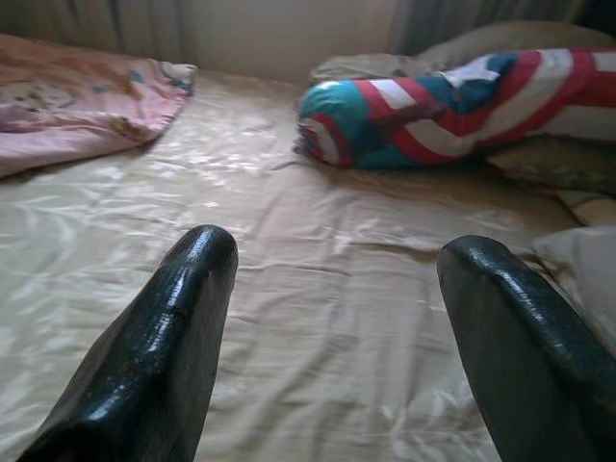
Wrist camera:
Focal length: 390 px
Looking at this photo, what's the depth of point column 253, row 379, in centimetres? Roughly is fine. 46 centimetres
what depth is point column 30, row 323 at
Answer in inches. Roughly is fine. 18 inches
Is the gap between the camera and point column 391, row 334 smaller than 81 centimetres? yes
